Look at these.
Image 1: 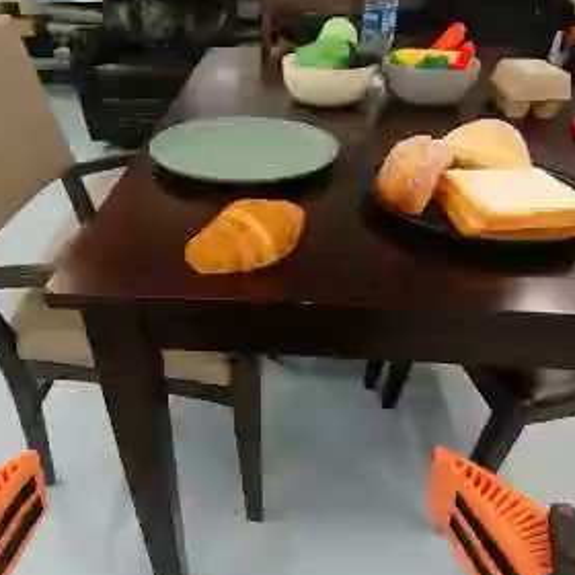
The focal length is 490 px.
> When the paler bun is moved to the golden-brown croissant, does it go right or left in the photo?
left
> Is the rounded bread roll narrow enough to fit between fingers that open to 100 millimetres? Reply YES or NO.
YES
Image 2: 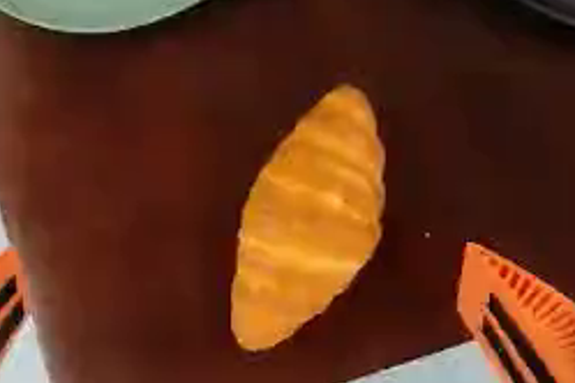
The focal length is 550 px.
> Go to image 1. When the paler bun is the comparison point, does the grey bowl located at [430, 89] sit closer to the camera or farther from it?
farther
